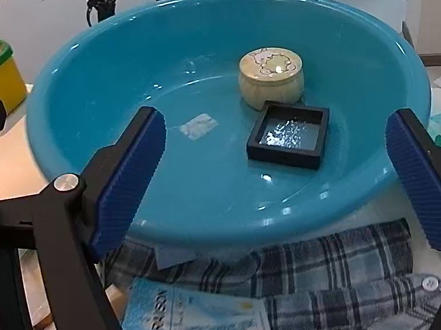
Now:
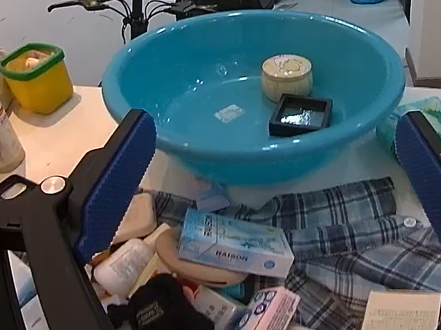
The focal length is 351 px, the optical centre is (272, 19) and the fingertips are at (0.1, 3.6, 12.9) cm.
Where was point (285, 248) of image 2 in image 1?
out of view
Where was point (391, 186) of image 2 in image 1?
[407, 232]
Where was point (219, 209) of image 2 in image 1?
[183, 265]
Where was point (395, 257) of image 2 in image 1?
out of view
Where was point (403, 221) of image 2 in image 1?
[421, 282]
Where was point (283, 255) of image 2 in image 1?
out of view
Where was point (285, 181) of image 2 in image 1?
[268, 230]
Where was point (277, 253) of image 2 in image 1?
out of view
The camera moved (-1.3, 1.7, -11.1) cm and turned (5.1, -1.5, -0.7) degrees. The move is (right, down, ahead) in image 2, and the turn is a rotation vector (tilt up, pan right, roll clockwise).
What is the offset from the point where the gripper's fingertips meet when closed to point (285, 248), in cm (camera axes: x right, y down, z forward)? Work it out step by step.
In image 1: out of view, so can't triangulate
Depth by eye ≈ 23.4 cm
Right of the camera ≈ 1.0 cm
Down from the camera ≈ 18.1 cm
Offset = (right, down, depth) - fingertips = (1.0, 18.1, 23.4) - (0.1, 3.6, 12.9) = (0.9, 14.5, 10.5) cm
If I closed now, would that point be between the fingertips? no
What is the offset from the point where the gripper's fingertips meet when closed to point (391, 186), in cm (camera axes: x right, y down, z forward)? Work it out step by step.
In image 1: (407, 232)
Lens distortion: too large to triangulate
Depth by eye ≈ 31.6 cm
Right of the camera ≈ 12.2 cm
Down from the camera ≈ 17.2 cm
Offset = (right, down, depth) - fingertips = (12.2, 17.2, 31.6) - (0.1, 3.6, 12.9) = (12.1, 13.6, 18.7) cm
If I closed now, would that point be between the fingertips? no
